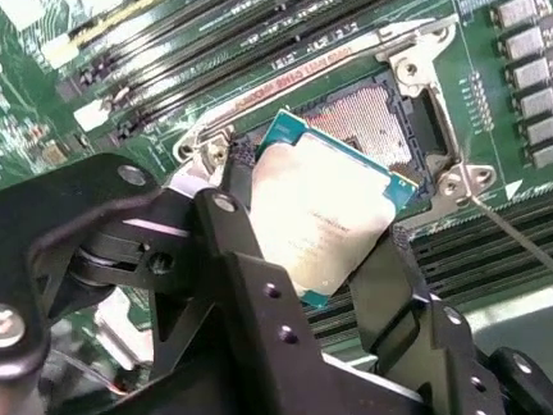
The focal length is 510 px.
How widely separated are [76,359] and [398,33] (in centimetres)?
22.2

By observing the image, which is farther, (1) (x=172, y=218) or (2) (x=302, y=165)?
(2) (x=302, y=165)

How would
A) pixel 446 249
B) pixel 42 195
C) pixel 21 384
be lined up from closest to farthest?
1. pixel 21 384
2. pixel 42 195
3. pixel 446 249

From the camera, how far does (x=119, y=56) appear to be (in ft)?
0.545

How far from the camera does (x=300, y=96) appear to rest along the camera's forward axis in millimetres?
173

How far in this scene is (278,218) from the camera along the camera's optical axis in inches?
5.89

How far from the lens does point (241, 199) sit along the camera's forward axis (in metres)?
0.126

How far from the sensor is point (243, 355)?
0.074 metres

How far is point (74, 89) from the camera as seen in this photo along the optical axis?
176mm

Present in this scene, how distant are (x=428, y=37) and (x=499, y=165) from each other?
0.056 m

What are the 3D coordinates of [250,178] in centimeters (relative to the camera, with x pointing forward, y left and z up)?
(13.6, 0.7, 0.8)

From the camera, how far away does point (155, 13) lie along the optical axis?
0.527 ft

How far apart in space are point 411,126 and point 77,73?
0.378ft

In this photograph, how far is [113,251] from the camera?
103 millimetres

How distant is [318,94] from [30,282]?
123 millimetres

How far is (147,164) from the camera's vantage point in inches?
7.51

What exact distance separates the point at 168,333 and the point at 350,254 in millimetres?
69

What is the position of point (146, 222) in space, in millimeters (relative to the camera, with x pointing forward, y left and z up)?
(104, 27, -3)

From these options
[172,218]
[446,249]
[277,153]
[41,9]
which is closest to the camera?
[172,218]

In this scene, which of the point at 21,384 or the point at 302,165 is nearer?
the point at 21,384

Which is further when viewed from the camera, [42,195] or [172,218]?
[172,218]

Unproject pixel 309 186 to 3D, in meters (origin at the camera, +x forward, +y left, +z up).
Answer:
(0.146, -0.009, 0.006)

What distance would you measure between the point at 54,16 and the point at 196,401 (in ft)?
0.470
